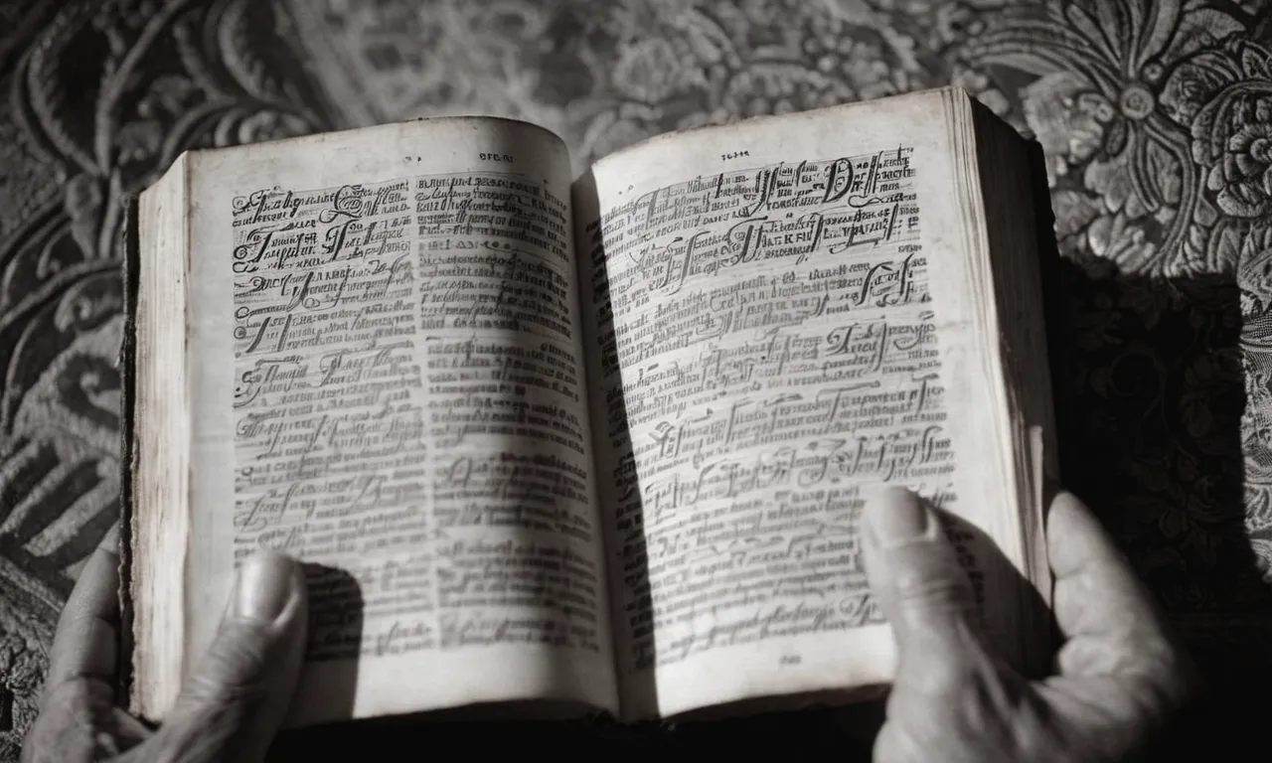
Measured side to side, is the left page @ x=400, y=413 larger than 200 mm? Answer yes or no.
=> no
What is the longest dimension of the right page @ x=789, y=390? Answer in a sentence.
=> That's around 164 mm.
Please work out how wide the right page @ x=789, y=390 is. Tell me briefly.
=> roughly 117 mm
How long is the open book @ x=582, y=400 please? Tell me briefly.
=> 256 mm, roughly.
